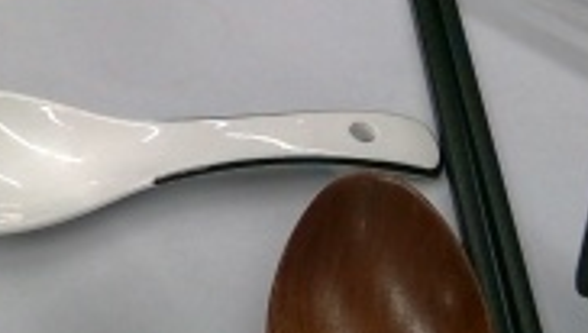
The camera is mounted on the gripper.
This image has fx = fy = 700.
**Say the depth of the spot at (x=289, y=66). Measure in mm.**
Looks like 196 millimetres.

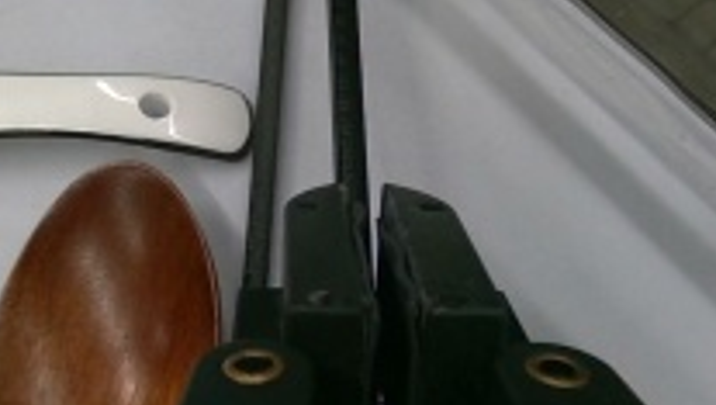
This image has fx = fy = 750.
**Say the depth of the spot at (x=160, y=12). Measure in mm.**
Looks like 169 millimetres.

